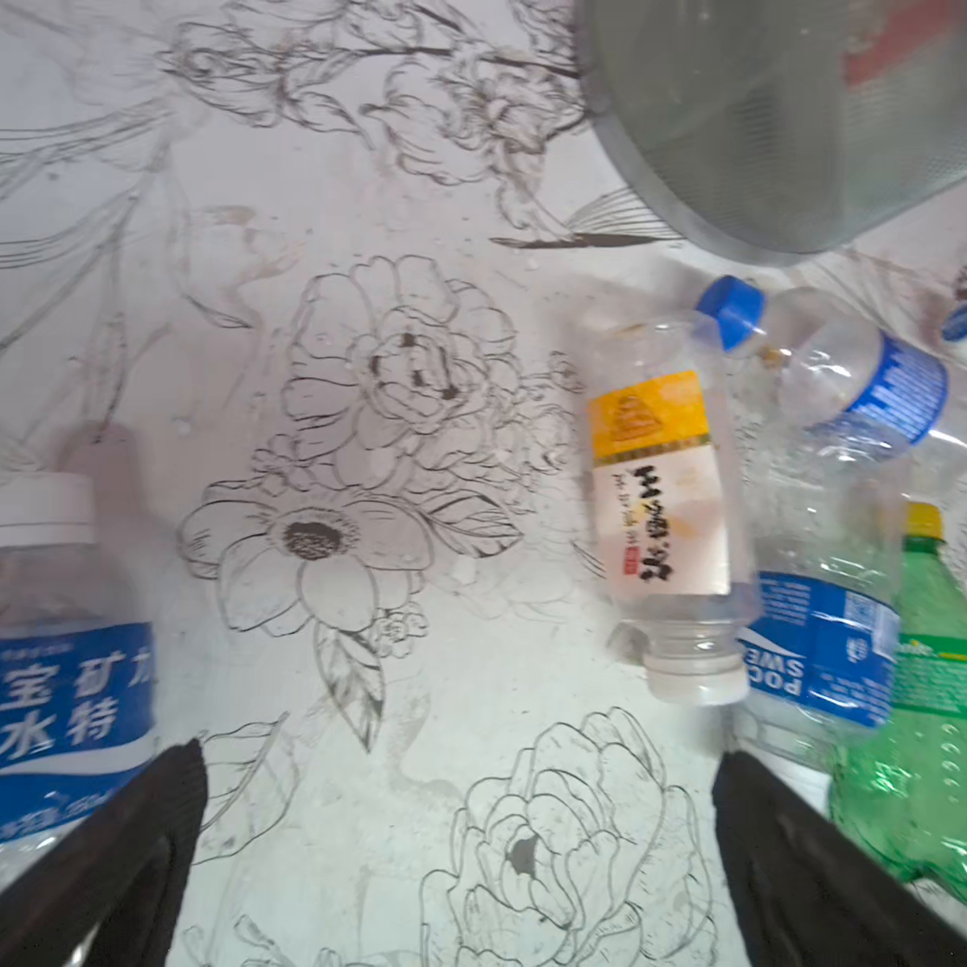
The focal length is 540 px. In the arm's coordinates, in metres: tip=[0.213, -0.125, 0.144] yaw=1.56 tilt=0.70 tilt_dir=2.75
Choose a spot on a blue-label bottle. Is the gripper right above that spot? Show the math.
Blue-label bottle: at (22, 670)
Spot straight below the gripper: (364, 664)
Error right in the picture: about -0.096 m
Error up in the picture: about 0.011 m
Picture right, in the arm's axes = (cos(yaw), sin(yaw)) = (cos(1.56), sin(1.56)) = (0.011, 1.000)
Picture up, in the arm's axes = (-sin(yaw), cos(yaw)) = (-1.000, 0.011)
Move = error right * picture right + error up * picture up = -0.096 * (0.011, 1.000) + 0.011 * (-1.000, 0.011) = (-0.012, -0.096) m
Goal = tip + move = (0.213, -0.125) + (-0.012, -0.096) = (0.201, -0.221) m
Distance to move = sqrt((-0.012)^2 + (-0.096)^2) = 0.097 m
Lined up (within 0.02 m)? 0.097 >= 0.02, so no
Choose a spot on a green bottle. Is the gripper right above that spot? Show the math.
Green bottle: at (927, 728)
Spot straight below the gripper: (364, 664)
Error right in the picture: about 0.236 m
Error up in the picture: about -0.028 m
Picture right, in the arm's axes = (cos(yaw), sin(yaw)) = (cos(1.56), sin(1.56)) = (0.011, 1.000)
Picture up, in the arm's axes = (-sin(yaw), cos(yaw)) = (-1.000, 0.011)
Move = error right * picture right + error up * picture up = 0.236 * (0.011, 1.000) + (-0.028) * (-1.000, 0.011) = (0.031, 0.236) m
Goal = tip + move = (0.213, -0.125) + (0.031, 0.236) = (0.244, 0.111) m
Distance to move = sqrt(0.031^2 + 0.236^2) = 0.238 m
Lined up (within 0.02 m)? 0.238 >= 0.02, so no
